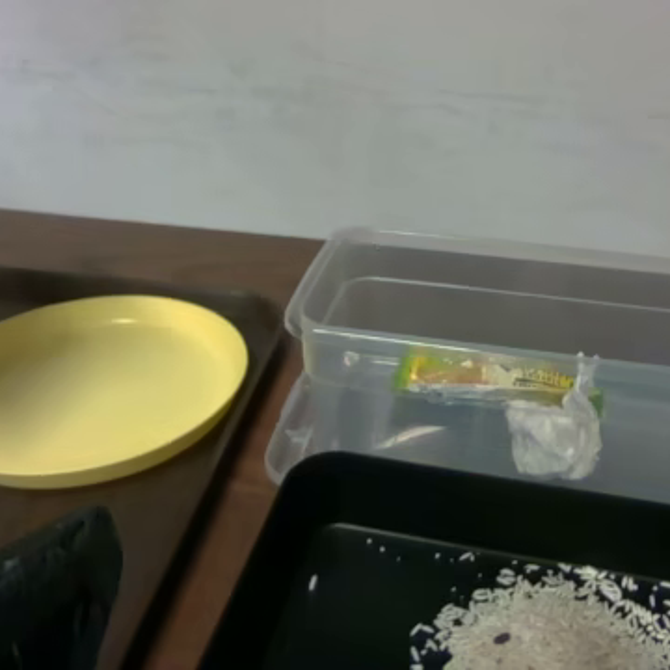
remaining TCP advance to the plate at <93, 384>: 25.7 centimeters
the plate at <93, 384> L/R of the jaws: Left
